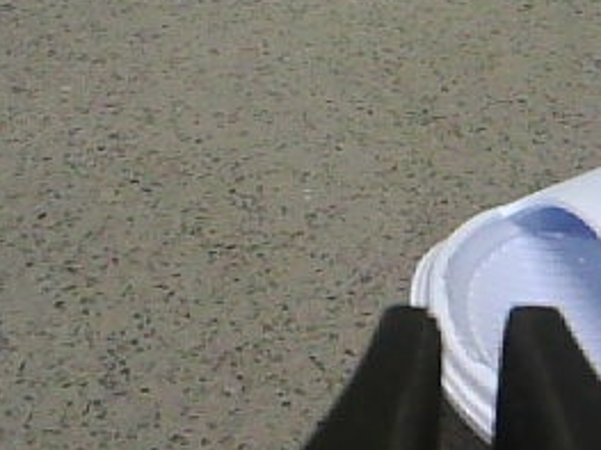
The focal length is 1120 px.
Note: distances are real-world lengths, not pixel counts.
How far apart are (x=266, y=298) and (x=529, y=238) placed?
7.9 centimetres

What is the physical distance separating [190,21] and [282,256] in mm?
156

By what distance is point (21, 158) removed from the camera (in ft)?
1.290

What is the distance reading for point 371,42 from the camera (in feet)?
1.474

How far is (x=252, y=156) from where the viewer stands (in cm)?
39.0

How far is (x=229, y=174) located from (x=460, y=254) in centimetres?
11.9

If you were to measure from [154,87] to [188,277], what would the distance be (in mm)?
109

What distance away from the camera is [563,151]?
0.385m

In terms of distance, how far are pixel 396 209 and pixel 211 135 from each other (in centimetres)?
7.7

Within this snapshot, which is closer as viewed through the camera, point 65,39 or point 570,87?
point 570,87

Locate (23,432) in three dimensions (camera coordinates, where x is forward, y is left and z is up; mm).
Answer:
(300, 66, -49)

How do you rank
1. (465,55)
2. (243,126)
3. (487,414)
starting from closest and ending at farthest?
(487,414) → (243,126) → (465,55)

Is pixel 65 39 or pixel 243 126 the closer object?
pixel 243 126

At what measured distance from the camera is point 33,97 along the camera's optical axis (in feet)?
1.392

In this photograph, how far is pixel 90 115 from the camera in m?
0.413

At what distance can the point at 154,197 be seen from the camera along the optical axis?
37.3 centimetres

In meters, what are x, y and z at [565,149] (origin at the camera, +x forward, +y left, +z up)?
(0.385, -0.091, 0.025)

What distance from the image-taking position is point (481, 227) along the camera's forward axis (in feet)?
0.965

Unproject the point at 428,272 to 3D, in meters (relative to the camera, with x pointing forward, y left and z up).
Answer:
(0.284, -0.032, -0.012)

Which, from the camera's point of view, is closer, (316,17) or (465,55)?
(465,55)

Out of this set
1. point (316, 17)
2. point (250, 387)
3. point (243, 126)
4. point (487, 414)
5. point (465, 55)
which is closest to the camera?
point (487, 414)

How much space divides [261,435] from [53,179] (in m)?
0.131

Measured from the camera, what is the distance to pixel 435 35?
1.486 feet
